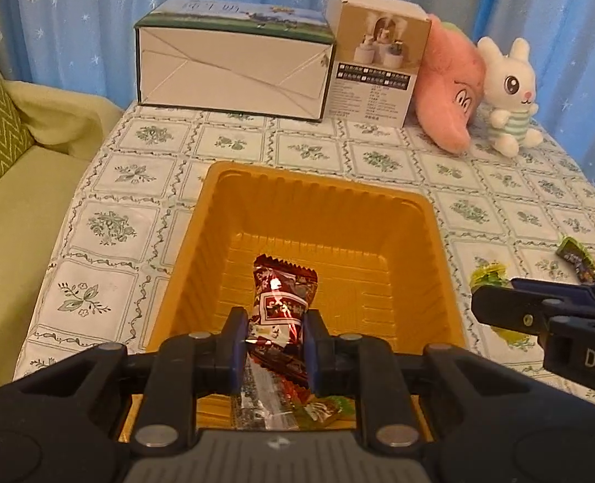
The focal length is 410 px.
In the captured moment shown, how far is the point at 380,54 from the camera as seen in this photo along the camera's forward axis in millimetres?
536

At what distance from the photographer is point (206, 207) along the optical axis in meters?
0.33

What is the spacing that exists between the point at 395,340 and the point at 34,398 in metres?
0.32

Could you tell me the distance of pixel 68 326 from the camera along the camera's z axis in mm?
297

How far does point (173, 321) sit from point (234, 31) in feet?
1.33

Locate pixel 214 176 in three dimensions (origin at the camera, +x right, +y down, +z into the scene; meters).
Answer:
(-0.075, -0.059, 0.363)

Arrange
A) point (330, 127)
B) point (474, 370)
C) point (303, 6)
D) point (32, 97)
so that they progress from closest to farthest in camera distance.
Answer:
point (474, 370) < point (330, 127) < point (303, 6) < point (32, 97)

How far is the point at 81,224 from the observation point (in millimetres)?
374

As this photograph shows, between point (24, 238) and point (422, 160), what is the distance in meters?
0.82

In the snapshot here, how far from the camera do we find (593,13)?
63.0 centimetres

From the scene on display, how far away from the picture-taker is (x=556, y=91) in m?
0.78

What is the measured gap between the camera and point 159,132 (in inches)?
20.07

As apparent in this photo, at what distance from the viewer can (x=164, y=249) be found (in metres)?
0.38

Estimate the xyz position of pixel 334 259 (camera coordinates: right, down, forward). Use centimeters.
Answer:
(3.6, 1.7, 40.5)

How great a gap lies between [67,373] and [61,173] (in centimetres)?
103.4

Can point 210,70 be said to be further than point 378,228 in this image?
Yes

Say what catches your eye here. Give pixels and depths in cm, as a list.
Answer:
- orange tray (316, 195): 38.7 cm
- red-wrapped snack (280, 311): 15.4 cm

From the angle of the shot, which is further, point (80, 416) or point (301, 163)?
point (301, 163)
